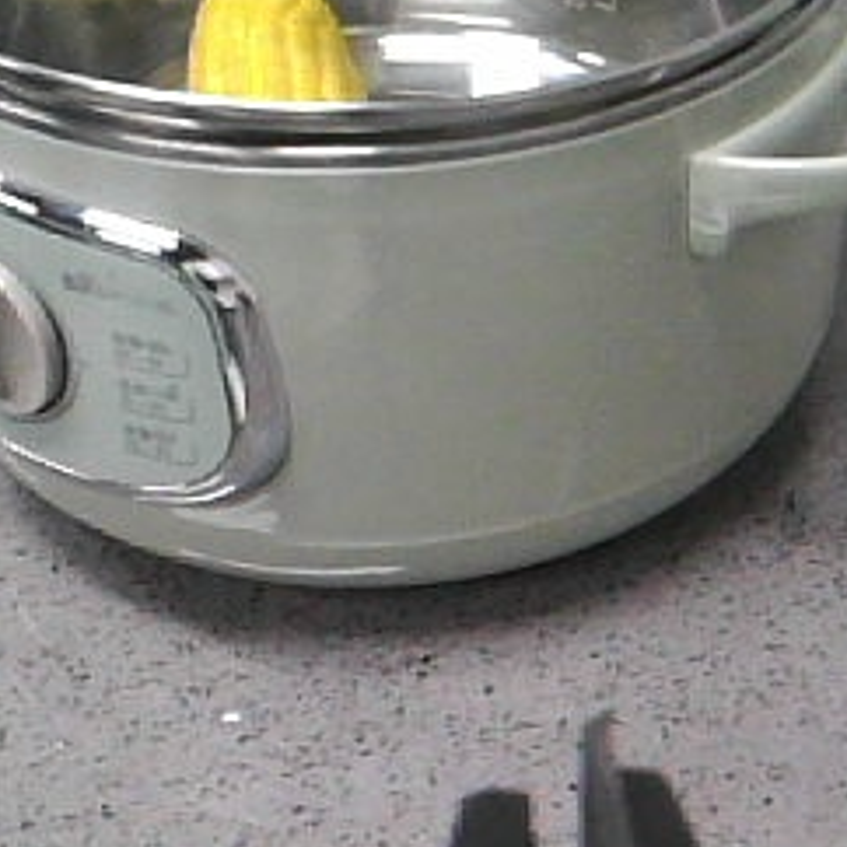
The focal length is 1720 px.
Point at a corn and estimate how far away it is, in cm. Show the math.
Pixel: (264, 33)
Edge pixels: (194, 29), (341, 29)
Span in the image = 341 - 194 = 147 px
Real span: about 3.9 cm
Distance from the camera = focal length * real span / span in the image = 1720 * 3.9 / 147 = 45.6 cm
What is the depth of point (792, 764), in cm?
38.8
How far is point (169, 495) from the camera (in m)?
0.377
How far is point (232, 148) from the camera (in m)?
0.328
